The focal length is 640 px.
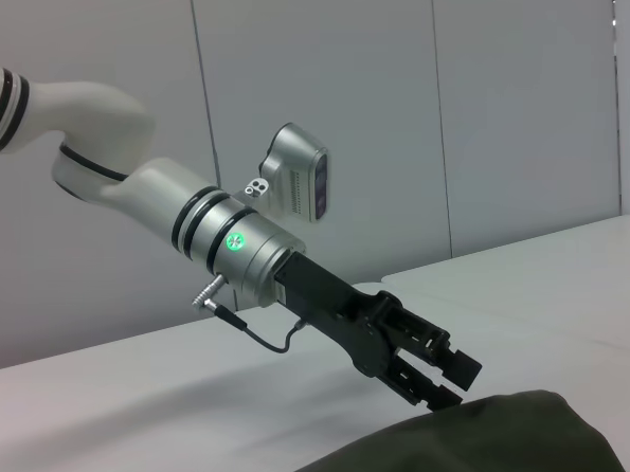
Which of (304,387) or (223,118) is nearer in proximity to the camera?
(304,387)

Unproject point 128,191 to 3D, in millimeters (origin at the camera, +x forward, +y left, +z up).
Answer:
(512, 147, 36)

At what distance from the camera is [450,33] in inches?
40.78

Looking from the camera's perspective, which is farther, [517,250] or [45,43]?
[517,250]

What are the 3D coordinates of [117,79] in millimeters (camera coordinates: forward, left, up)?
(836, 255, 202)

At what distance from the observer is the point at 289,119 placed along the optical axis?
3.083 feet

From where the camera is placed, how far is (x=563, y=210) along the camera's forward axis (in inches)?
46.29

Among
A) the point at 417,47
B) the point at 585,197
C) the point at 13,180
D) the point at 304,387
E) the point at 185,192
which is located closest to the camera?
the point at 185,192

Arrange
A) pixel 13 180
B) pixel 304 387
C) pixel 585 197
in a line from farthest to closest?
pixel 585 197 → pixel 13 180 → pixel 304 387

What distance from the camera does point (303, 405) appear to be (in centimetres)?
55.2

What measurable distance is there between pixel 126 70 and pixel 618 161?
2.945ft

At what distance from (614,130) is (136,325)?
0.920m

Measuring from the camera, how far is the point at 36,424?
58.5cm

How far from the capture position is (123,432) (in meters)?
0.545

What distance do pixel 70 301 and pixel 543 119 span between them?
830 millimetres

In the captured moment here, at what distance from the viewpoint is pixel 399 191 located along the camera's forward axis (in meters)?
1.033

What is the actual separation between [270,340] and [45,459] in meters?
0.284

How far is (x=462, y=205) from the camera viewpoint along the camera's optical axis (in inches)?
42.84

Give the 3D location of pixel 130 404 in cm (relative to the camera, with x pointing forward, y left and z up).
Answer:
(60.5, 17.1, -15.7)

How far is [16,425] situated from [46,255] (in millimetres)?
283

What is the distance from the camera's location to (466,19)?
1.045 metres

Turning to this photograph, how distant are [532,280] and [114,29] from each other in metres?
0.635
